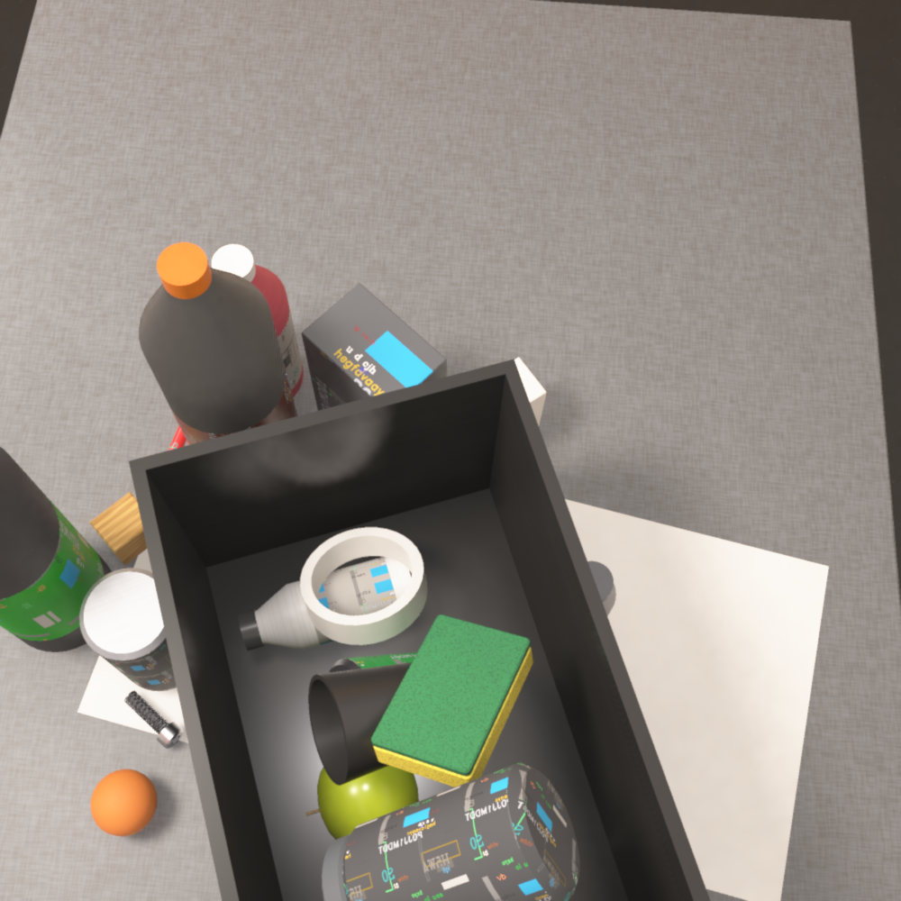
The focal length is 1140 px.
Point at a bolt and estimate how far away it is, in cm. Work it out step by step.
Pixel: (155, 720)
Endpoints: (128, 693), (177, 742)
Apparent size = sqrt((177 - 128)^2 + (742 - 693)^2) = 69 px
Physical size ≈ 5.5 cm
Distance = focal length * physical size / apparent size = 1140 * 5.5 / 69 = 90.9 cm
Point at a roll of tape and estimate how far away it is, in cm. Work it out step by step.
Pixel: (371, 623)
Endpoints: (303, 601), (424, 571)
Apparent size = sqrt((424 - 303)^2 + (601 - 571)^2) = 125 px
Physical size ≈ 9.1 cm
Distance = focal length * physical size / apparent size = 1140 * 9.1 / 125 = 83.0 cm
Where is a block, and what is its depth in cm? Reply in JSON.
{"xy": [122, 528], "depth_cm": 90.5}
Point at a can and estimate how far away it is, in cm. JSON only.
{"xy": [129, 628], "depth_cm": 78.8}
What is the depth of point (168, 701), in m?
0.890
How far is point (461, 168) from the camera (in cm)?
108.8
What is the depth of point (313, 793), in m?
0.863
